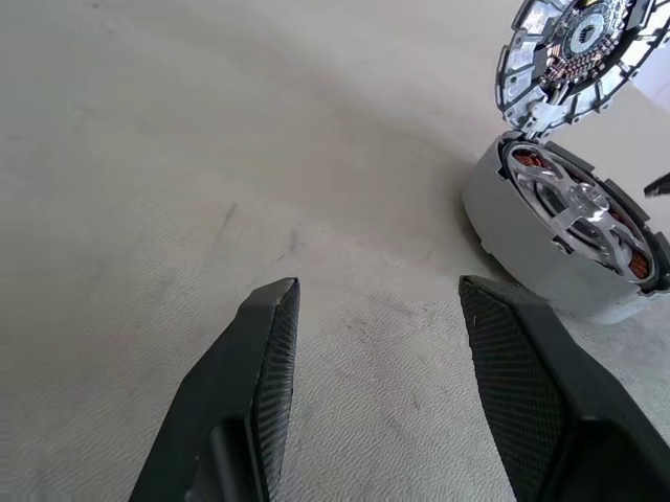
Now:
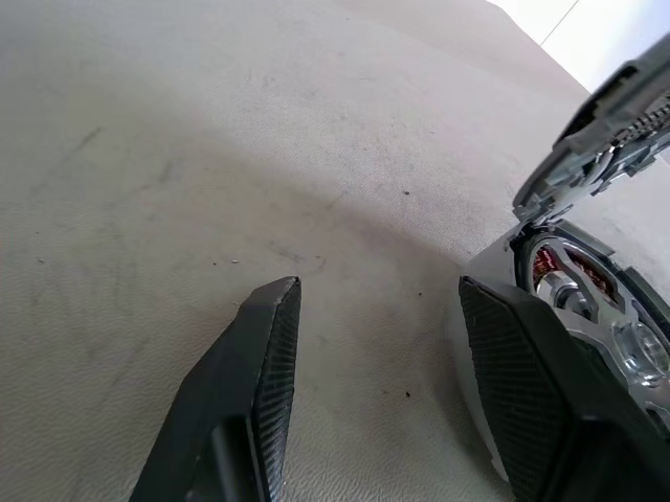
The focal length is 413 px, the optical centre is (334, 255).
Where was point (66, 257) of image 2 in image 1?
hidden
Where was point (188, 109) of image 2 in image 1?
[296, 174]
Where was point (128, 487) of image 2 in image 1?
on the gripper
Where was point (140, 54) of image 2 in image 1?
[248, 126]
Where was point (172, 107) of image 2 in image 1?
[283, 174]
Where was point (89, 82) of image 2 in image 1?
[217, 160]
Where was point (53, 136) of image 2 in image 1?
[204, 218]
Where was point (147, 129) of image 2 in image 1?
[270, 199]
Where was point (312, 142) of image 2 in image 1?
[400, 192]
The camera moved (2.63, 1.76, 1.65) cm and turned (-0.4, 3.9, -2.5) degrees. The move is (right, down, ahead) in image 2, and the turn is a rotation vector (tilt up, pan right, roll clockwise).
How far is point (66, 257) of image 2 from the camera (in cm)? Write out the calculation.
In image 1: hidden, so can't triangulate
Depth ≈ 9.0 cm
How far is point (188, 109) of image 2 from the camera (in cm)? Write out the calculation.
In image 1: (296, 174)
Lens distortion: small
With the camera's turn undone = (296, 174) rotated by (0.4, -3.9, 2.5) degrees = (271, 168)
Disparity in x = 271 − 188 = 83 px
Pixels from centre = 271 − 334 = -63 px
Depth = (focal length × move right − pixels from centre × move ahead) ÷ disparity = (413 × 2.63 − (-63) × 1.65) ÷ 83 = (1086.19 − (-103.95)) ÷ 83 = 1190.14 ÷ 83 = 14.3 cm
